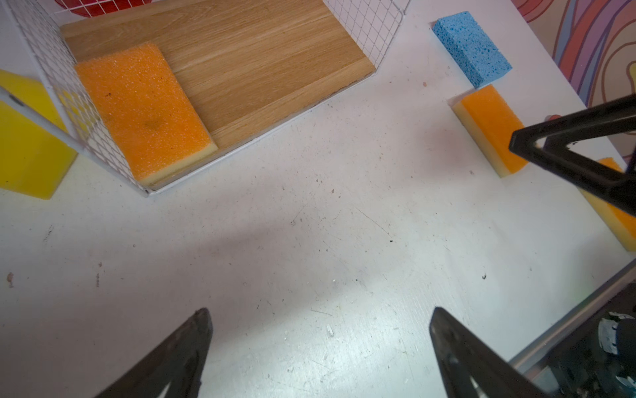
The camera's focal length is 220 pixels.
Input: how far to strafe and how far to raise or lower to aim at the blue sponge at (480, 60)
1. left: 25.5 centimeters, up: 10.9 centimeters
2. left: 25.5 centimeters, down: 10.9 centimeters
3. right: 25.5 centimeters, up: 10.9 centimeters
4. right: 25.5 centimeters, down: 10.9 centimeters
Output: 3. right: 25.5 centimeters, up: 10.9 centimeters
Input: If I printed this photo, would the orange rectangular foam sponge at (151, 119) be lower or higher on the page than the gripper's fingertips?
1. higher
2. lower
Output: 1. higher
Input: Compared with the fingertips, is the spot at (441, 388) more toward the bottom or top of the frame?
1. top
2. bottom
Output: 2. bottom
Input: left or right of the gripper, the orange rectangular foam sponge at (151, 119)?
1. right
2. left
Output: 2. left
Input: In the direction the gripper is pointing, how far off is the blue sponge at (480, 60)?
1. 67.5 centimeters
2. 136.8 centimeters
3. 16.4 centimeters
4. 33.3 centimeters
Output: 4. 33.3 centimeters
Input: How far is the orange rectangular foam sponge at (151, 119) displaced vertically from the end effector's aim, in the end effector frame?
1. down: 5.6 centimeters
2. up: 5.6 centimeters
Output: 2. up: 5.6 centimeters
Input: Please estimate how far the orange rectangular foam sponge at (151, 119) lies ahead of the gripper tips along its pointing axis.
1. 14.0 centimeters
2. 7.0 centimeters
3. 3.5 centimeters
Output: 1. 14.0 centimeters
